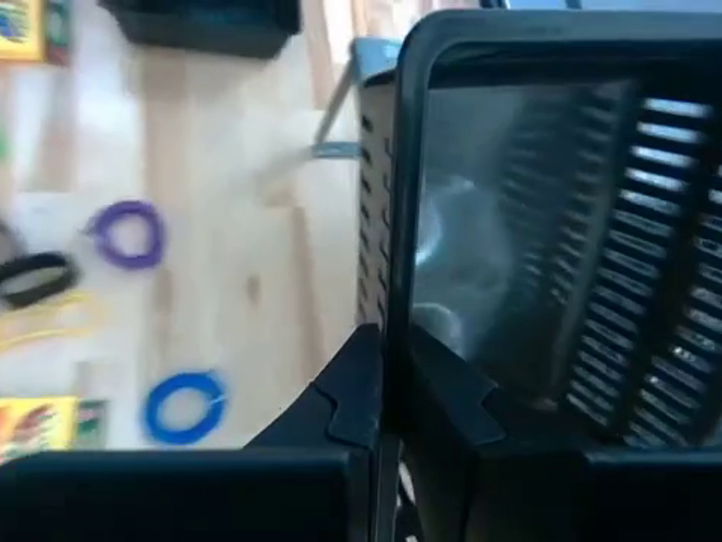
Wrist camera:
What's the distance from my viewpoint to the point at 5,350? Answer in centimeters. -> 32.2 cm
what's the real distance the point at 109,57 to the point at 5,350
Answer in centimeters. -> 24.5 cm
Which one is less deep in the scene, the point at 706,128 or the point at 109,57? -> the point at 706,128
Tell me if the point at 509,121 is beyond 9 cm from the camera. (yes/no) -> yes
